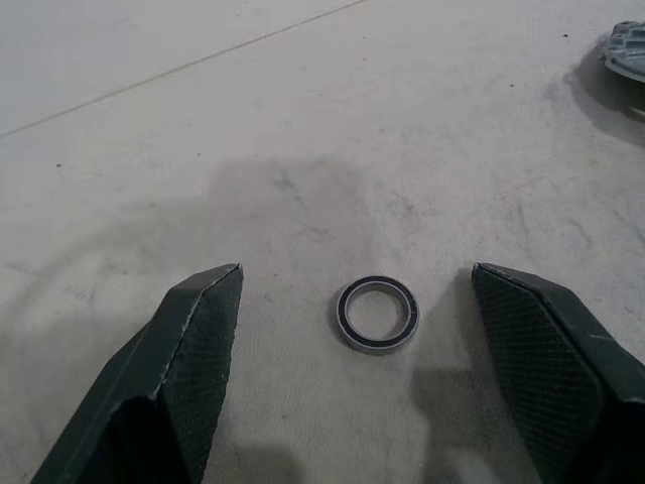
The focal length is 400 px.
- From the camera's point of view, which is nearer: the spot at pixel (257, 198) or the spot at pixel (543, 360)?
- The spot at pixel (543, 360)
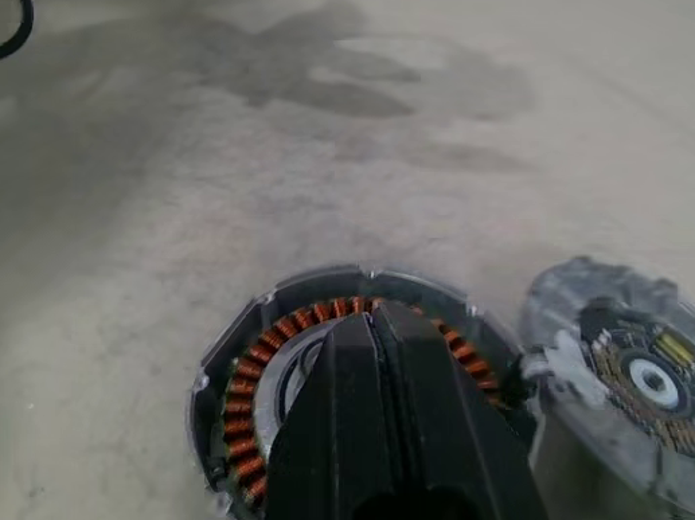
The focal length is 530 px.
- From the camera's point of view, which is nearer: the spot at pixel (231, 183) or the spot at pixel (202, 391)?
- The spot at pixel (202, 391)
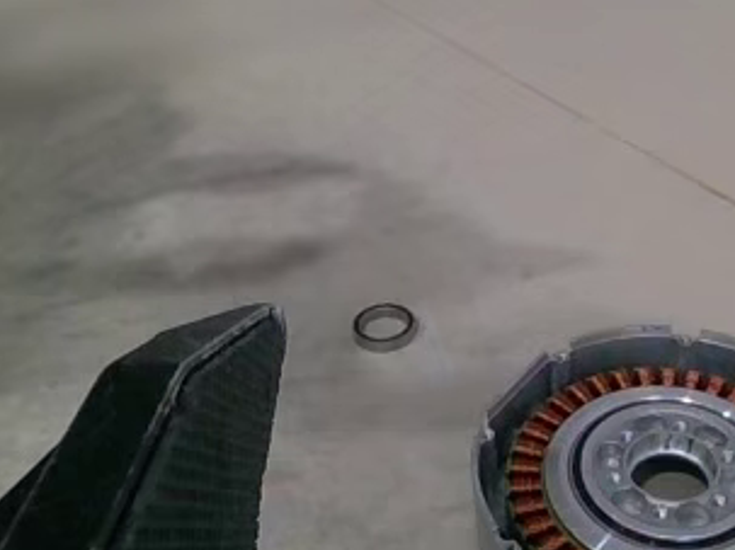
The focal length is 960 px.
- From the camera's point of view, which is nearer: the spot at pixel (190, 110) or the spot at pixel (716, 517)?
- The spot at pixel (716, 517)
